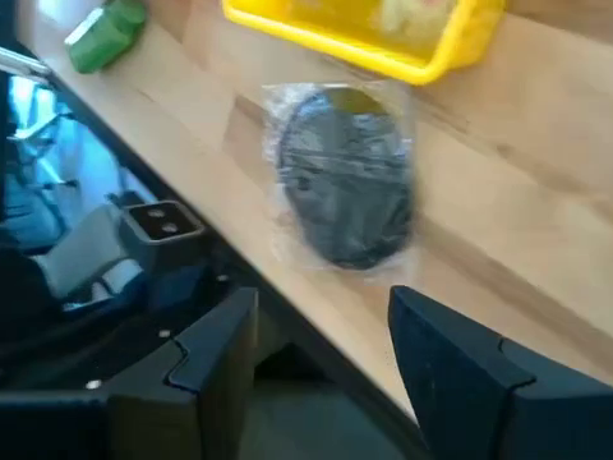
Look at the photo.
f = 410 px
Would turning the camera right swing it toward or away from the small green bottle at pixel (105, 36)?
away from
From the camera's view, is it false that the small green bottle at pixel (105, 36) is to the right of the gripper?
yes
